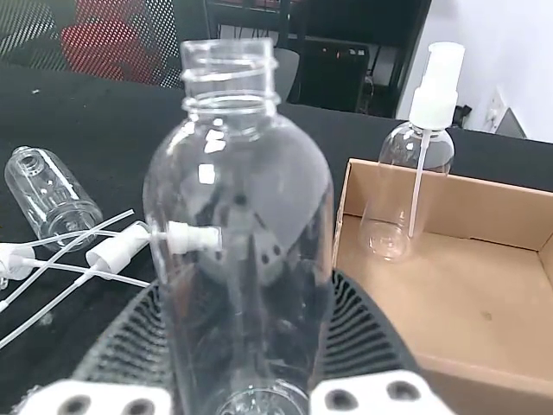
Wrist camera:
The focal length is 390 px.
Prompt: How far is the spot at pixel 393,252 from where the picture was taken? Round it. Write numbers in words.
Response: Twelve inches

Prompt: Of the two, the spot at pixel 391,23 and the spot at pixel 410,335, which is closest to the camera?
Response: The spot at pixel 410,335

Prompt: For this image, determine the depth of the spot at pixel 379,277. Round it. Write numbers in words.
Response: Eleven inches

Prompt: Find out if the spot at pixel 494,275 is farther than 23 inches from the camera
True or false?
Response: False

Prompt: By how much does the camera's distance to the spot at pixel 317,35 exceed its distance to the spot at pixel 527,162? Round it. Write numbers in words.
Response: Fifty-four inches

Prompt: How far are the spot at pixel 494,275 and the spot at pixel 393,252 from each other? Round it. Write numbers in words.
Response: Three inches

